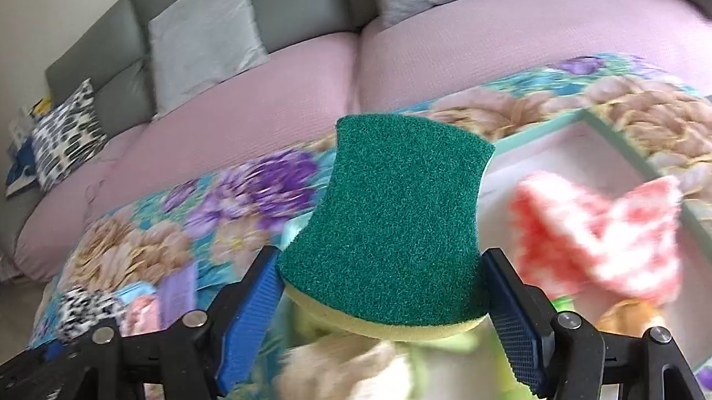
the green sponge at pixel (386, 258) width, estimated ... 59 mm
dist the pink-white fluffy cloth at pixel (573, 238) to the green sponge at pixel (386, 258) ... 120 mm
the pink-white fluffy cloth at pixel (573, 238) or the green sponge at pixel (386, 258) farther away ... the pink-white fluffy cloth
